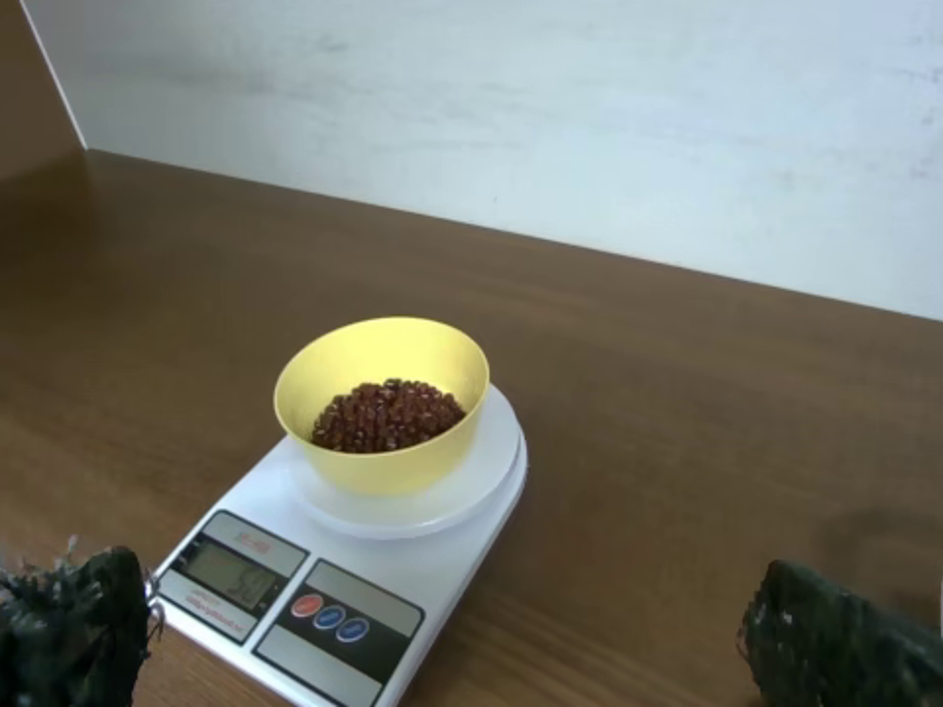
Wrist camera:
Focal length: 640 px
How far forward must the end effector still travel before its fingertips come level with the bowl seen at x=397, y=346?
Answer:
29.9 cm
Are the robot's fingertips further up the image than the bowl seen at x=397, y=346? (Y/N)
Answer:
N
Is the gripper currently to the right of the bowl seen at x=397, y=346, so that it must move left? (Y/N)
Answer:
Y
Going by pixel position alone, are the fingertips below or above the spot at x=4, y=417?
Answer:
below
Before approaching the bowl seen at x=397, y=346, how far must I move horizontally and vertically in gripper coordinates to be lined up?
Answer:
3.9 cm to the left, 9.4 cm down
